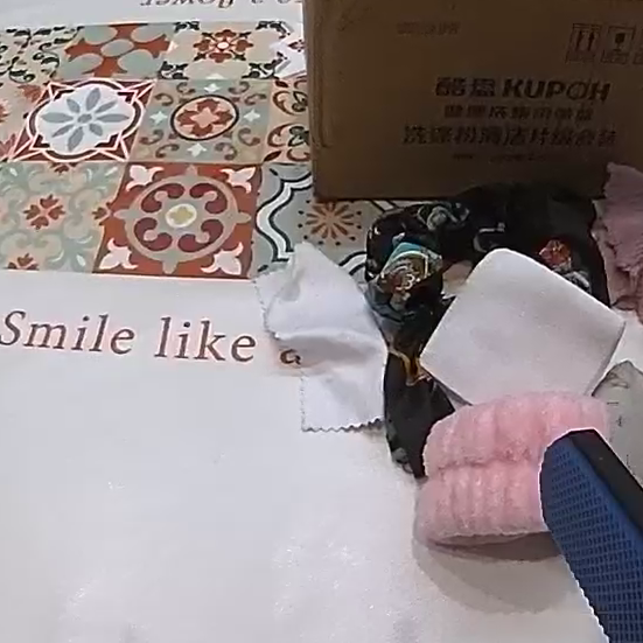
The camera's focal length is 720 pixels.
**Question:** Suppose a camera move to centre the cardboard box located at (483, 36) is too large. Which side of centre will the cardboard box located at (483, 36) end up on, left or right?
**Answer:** Left.

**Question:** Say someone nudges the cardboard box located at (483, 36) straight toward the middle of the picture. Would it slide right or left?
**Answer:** Left.

